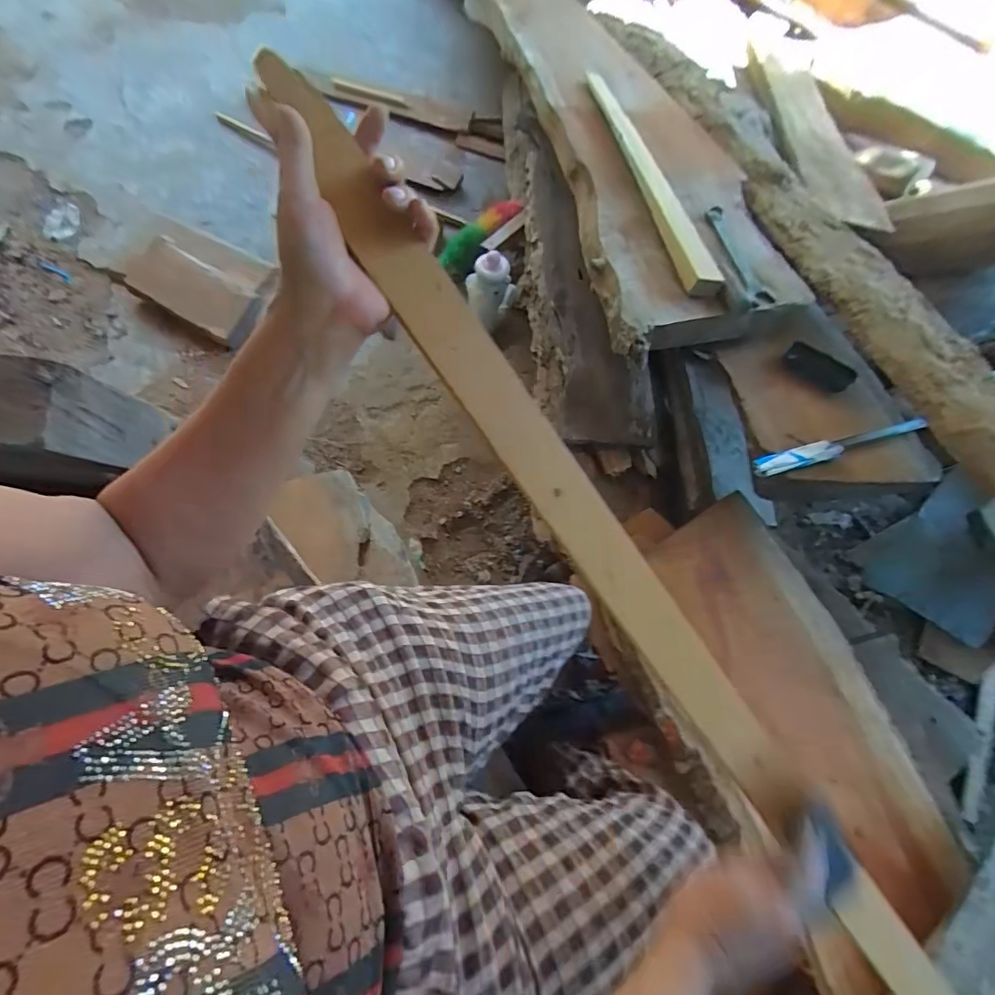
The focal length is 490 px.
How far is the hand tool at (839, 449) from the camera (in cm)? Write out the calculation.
Opposite edges: (753, 471), (928, 424)
Actual span across the view ≈ 27.0 cm
Apparent span = √((928 − 753)² + (471 − 424)²) = 181 px
Distance = focal length × actual span ÷ apparent span = 490 × 27.0 ÷ 181 = 73.1 cm
